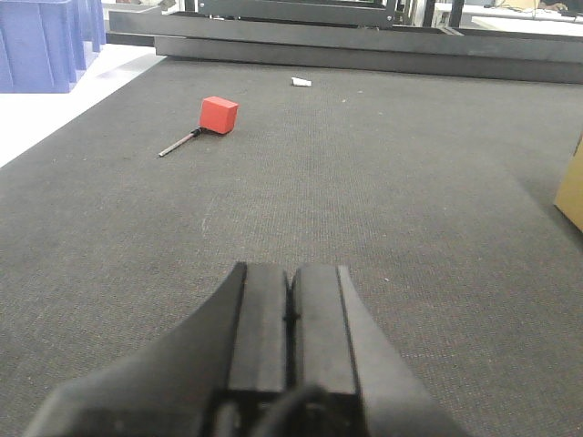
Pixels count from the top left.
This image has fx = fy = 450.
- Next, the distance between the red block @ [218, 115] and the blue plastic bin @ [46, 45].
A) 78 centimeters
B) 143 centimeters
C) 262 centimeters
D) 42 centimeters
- D)
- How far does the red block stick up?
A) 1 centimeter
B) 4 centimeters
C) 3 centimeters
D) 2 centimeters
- B)
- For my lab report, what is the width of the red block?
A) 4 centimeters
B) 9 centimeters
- A)
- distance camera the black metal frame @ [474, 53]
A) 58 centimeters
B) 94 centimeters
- B)
